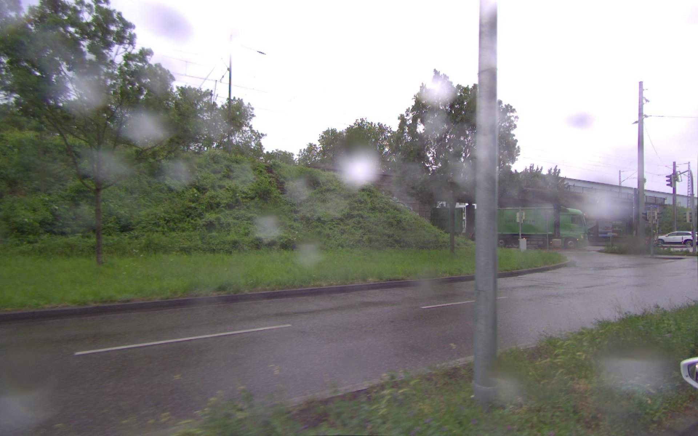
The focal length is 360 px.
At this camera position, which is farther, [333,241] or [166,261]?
[333,241]

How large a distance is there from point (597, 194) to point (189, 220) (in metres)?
53.9

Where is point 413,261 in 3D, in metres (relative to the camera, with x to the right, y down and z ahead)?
(2.59, 1.63, 14.87)

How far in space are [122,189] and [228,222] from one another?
5430 mm

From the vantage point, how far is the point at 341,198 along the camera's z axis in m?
23.5

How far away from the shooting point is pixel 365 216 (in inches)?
873

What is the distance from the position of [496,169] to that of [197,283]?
44.3ft

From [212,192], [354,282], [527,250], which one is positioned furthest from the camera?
[527,250]

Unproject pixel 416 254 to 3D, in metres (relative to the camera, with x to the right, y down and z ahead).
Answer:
(3.09, 1.54, 17.06)

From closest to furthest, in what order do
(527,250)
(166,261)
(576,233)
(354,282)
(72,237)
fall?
(354,282) → (166,261) → (72,237) → (527,250) → (576,233)

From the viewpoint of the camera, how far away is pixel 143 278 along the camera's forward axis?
931 centimetres

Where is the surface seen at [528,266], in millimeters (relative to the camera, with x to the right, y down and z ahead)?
(7590, 1880, 15377)

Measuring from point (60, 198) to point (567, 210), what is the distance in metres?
37.5

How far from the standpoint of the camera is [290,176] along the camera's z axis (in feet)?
80.0

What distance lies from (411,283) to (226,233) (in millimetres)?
9257

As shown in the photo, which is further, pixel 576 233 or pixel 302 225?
pixel 576 233

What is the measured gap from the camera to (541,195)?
151ft

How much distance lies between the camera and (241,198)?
65.8 ft

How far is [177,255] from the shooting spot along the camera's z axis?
13.4m

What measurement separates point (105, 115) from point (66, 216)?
630 cm

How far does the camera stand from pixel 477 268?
2695mm

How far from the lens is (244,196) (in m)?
20.5

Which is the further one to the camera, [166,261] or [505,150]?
[505,150]
